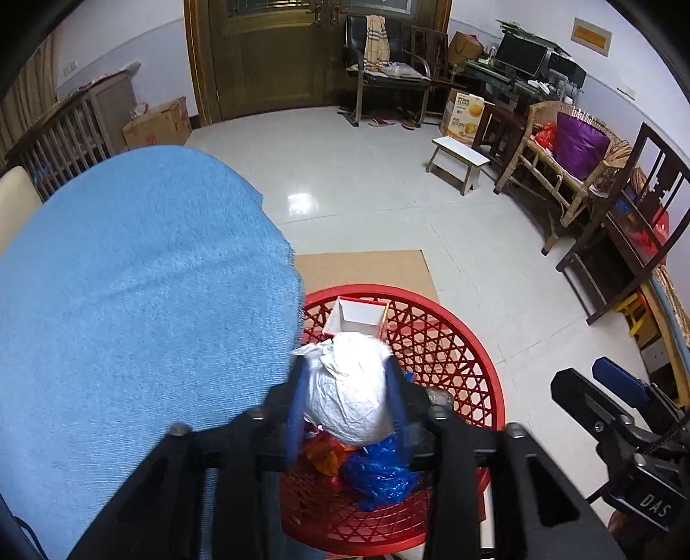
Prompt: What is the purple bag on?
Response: The purple bag is on a wicker chair.

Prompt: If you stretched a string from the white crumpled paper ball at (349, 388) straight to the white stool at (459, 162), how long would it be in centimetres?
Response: 147.7 cm

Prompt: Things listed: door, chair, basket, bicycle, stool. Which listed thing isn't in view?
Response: Bicycle

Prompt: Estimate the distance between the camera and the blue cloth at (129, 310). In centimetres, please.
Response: 17.1 cm

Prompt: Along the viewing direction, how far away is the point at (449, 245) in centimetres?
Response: 107.1 cm

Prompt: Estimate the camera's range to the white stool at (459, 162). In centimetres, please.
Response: 120.2 cm

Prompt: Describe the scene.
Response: A gripper holds a crumpled white item over a red plastic basket with some colorful wrappers and a small box inside. A table with a blue cover is on the left. Behind are a pale tiled floor, several chairs, a small stool, cardboard boxes and a large door.

